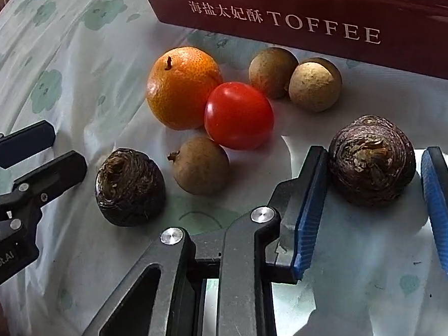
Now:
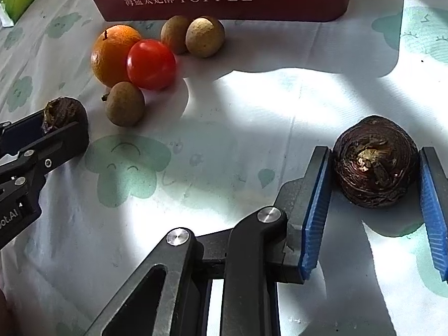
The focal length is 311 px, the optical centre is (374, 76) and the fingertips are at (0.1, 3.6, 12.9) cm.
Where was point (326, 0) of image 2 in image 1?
out of view
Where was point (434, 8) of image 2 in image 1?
out of view
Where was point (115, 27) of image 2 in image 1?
[181, 50]
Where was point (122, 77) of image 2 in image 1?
[195, 124]
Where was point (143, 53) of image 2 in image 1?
[230, 104]
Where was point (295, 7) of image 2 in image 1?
[430, 60]
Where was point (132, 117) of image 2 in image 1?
[213, 188]
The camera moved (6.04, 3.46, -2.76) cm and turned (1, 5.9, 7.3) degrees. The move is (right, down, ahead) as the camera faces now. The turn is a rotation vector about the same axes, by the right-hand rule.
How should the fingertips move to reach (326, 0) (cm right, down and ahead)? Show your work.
Match in image 1: out of view, so can't triangulate
Depth by eye ≈ 17.6 cm
Right of the camera = (x − centre x) × depth ÷ focal length = (326 − 374) × 17.6 ÷ 311 = -2.7 cm
Down from the camera = (y − centre y) × depth ÷ focal length = (0 − 76) × 17.6 ÷ 311 = -4.3 cm
From the fingertips = (right, down, depth) − fingertips = (-2.7, -4.3, 17.6) − (0.1, 3.6, 12.9) = (-2.8, -7.9, 4.7) cm
Between the fingers? no
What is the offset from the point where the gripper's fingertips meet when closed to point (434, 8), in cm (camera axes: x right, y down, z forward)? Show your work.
Match in image 1: out of view, so can't triangulate
Depth by eye ≈ 19.5 cm
Right of the camera ≈ 3.9 cm
Down from the camera ≈ -4.4 cm
From the fingertips = (right, down, depth) − fingertips = (3.9, -4.4, 19.5) − (0.1, 3.6, 12.9) = (3.8, -8.0, 6.6) cm
Between the fingers? no
